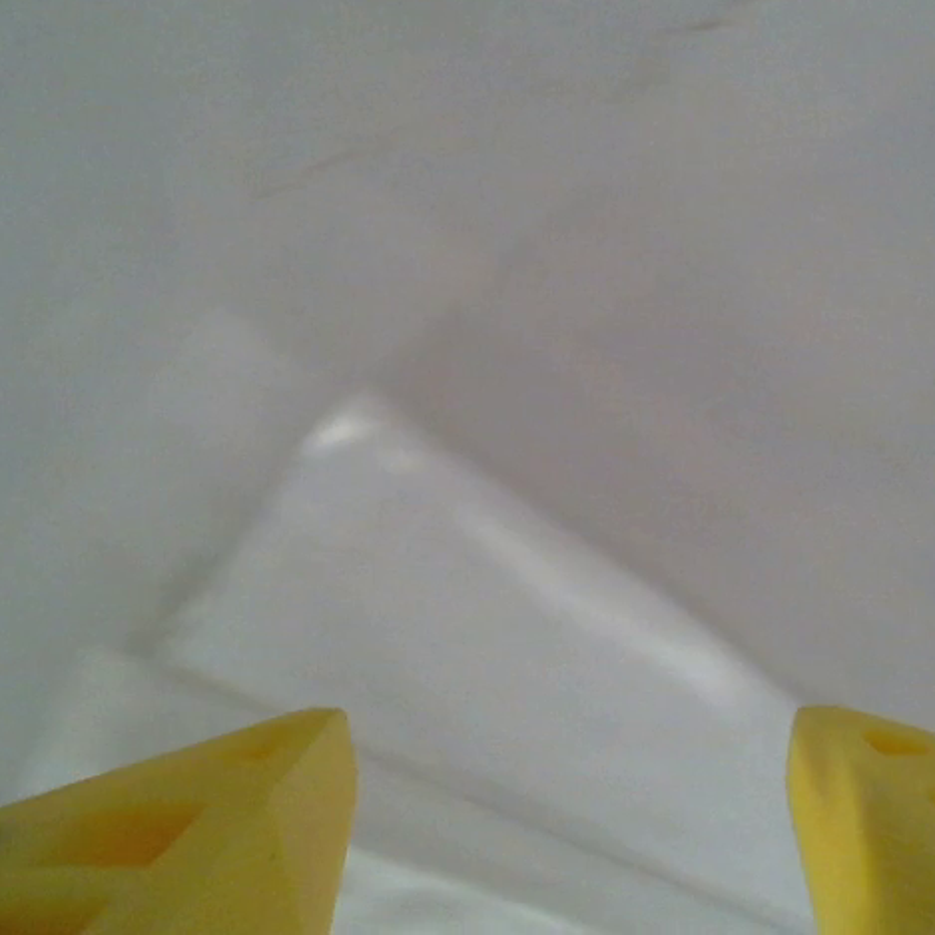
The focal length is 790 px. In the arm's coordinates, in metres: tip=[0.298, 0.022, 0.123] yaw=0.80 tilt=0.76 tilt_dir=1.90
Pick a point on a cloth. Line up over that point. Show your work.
Cloth: at (479, 654)
Going straight down, the gripper lands at: (403, 689)
Offset right in the picture ≈ 0.018 m
Offset up in the picture ≈ 0.008 m
Picture right, in the arm's axes = (cos(yaw), sin(yaw)) = (cos(0.80), sin(0.80)) = (0.697, 0.717)
Picture up, in the arm's axes = (-sin(yaw), cos(yaw)) = (-0.717, 0.697)
Move = offset right · picture right + offset up · picture up = 0.018 · (0.697, 0.717) + 0.008 · (-0.717, 0.697) = (0.007, 0.018) m
New position = tip + move = (0.298, 0.022) + (0.007, 0.018) = (0.305, 0.040) m
Distance to move = √(0.007² + 0.018²) = 0.019 m
Lined up to begin with (within 0.02 m)? 0.019 < 0.02, so yes
